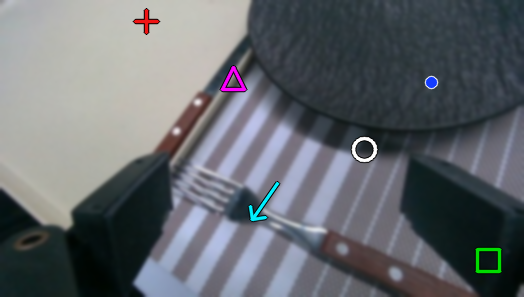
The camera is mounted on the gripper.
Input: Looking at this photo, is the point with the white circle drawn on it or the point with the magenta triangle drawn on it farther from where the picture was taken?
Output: point with the magenta triangle drawn on it
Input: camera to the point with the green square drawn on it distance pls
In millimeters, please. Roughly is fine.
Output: 65
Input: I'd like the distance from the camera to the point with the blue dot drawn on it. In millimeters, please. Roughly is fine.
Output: 170
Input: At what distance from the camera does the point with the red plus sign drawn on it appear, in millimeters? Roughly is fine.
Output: 273
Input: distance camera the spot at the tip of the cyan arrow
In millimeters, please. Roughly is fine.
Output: 168
